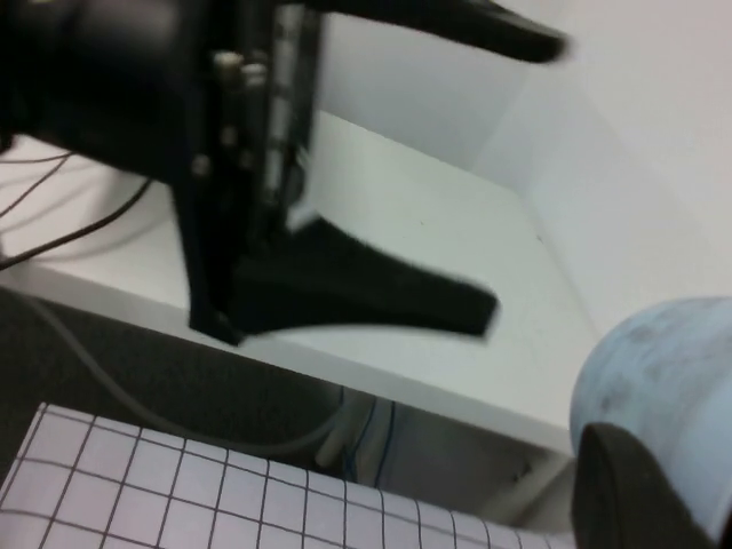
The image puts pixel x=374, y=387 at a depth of 23.5 inches.
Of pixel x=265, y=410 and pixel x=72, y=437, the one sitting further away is pixel x=265, y=410.
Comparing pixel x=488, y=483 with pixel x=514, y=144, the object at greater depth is pixel x=514, y=144.
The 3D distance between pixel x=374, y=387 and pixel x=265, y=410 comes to 27.9 inches.
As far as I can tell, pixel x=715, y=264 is 26.7 inches from the camera.
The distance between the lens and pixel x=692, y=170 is 28.6 inches.
